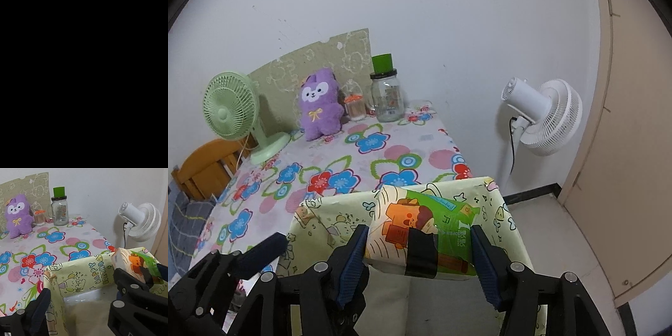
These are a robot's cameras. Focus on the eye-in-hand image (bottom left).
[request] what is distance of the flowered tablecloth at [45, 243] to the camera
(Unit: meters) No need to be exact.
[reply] 0.39 meters
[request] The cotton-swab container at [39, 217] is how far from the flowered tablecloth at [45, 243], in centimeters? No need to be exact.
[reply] 20 centimeters
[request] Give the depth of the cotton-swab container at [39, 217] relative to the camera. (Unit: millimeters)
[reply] 506 millimeters
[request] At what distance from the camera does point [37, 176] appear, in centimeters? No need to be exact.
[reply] 44 centimeters
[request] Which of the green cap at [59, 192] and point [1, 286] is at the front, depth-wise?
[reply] point [1, 286]
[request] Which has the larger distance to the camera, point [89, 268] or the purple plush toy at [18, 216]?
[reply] the purple plush toy at [18, 216]
